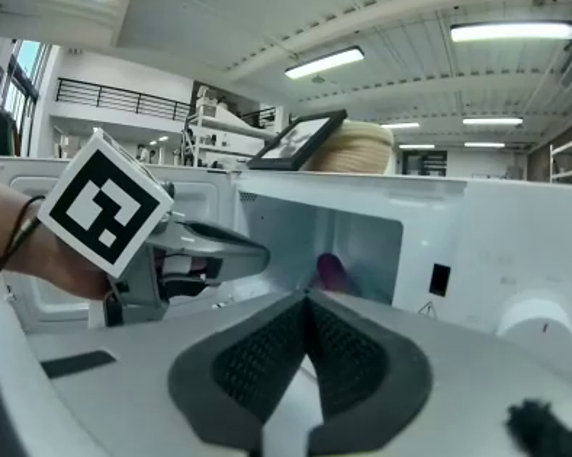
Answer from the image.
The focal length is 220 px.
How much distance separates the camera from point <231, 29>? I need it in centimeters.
198.6

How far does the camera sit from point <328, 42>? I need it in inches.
81.8

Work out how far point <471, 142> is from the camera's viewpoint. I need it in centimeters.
323.6

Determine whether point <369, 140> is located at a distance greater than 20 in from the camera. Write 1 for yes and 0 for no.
0

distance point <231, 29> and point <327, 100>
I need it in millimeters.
2254

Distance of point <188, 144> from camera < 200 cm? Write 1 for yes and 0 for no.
0

